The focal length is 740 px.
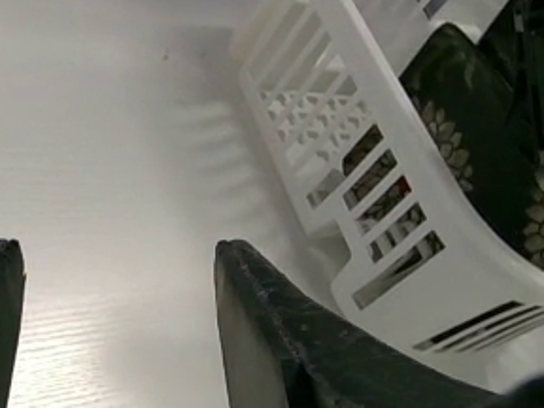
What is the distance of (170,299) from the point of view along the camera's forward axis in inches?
19.76

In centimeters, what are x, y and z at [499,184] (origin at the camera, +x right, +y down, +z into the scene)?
(14.1, -1.3, 49.7)

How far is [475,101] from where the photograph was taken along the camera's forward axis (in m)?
0.517

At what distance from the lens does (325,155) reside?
0.590 meters

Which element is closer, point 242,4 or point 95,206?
point 95,206

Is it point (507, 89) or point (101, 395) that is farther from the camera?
point (507, 89)

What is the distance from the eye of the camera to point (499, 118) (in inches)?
19.72

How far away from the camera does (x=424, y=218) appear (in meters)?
0.504

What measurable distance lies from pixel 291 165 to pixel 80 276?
218 millimetres

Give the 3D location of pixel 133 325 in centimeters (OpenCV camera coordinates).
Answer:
(-9.0, 7.8, 47.2)

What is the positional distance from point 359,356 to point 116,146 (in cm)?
48.4

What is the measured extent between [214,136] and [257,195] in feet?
0.204

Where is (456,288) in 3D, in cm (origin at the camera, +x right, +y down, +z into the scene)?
(11.7, 5.4, 50.7)

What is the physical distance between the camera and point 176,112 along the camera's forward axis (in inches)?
24.13

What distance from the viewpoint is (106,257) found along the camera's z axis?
48.9 cm

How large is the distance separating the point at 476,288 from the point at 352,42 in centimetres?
18.3

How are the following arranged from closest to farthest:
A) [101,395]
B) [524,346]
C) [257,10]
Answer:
[101,395] → [257,10] → [524,346]

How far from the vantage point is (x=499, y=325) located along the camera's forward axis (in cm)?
54.6

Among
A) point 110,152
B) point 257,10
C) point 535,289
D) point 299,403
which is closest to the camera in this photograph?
point 299,403

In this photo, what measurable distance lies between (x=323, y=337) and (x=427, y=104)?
0.458 meters

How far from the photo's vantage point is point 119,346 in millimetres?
458

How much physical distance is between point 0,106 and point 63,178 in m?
0.071

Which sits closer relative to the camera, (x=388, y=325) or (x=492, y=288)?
(x=492, y=288)
